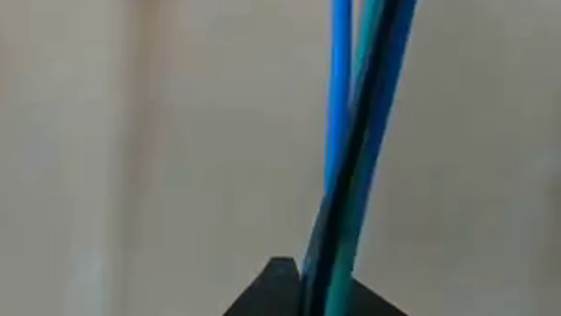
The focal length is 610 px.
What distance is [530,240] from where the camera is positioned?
0.425 feet

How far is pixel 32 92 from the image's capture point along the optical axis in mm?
149

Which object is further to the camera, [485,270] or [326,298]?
[485,270]

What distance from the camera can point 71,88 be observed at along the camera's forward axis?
0.482 feet

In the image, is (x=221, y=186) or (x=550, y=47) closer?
(x=550, y=47)

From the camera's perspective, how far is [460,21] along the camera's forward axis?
0.125 meters

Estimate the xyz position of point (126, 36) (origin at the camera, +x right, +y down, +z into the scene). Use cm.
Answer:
(-3.6, -2.8, 14.1)

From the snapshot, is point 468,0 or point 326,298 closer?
point 326,298

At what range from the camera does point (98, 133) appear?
148 mm

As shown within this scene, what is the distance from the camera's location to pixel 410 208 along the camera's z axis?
0.134 meters

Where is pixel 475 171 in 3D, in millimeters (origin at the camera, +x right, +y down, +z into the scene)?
(40, 3, 129)

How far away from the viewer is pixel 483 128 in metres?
0.127

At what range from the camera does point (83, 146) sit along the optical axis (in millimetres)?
149

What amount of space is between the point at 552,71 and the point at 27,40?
119 millimetres

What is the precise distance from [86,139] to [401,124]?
76 mm
